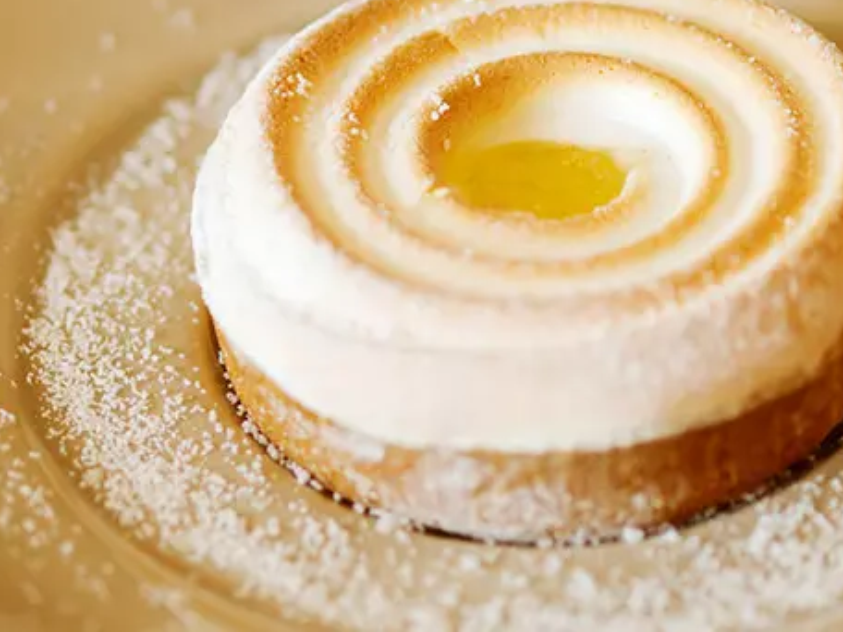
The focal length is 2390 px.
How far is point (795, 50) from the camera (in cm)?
30.0
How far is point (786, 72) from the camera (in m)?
0.298
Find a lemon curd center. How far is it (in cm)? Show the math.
Pixel: (533, 178)
Edges: (439, 174), (625, 182)
Span in pixels = sqrt((625 - 439)^2 + (182 - 174)^2) = 186 px
True span ≈ 2.3 cm
Distance = focal length * true span / span in pixels = 2390 * 2.3 / 186 = 29.6 cm
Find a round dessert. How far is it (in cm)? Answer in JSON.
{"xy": [553, 244], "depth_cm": 27.7}
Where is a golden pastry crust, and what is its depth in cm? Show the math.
Pixel: (566, 475)
Edges: (289, 459), (827, 437)
Span in pixels = sqrt((827 - 289)^2 + (459 - 437)^2) = 538 px
True span ≈ 6.2 cm
Distance = focal length * true span / span in pixels = 2390 * 6.2 / 538 = 27.5 cm
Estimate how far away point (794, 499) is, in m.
0.277
